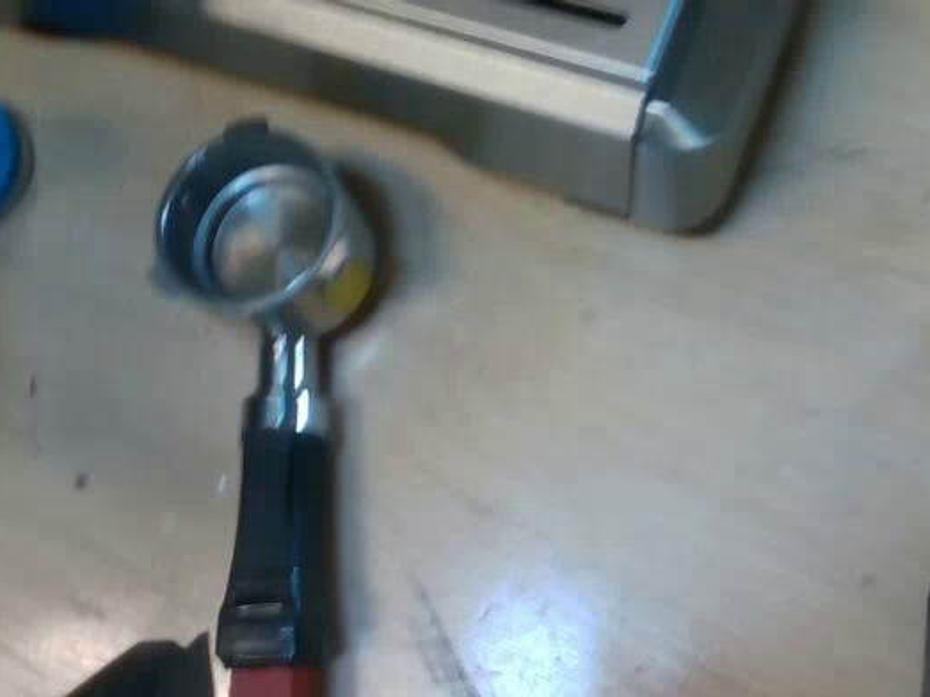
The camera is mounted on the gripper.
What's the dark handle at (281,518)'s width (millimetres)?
Just about 30 millimetres.
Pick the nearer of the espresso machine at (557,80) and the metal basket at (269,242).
the espresso machine
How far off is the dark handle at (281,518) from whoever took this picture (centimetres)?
I'd say 32.0 centimetres.
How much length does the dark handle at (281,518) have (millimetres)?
It comes to about 69 millimetres.
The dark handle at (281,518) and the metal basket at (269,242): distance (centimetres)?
Approximately 8.9 centimetres.
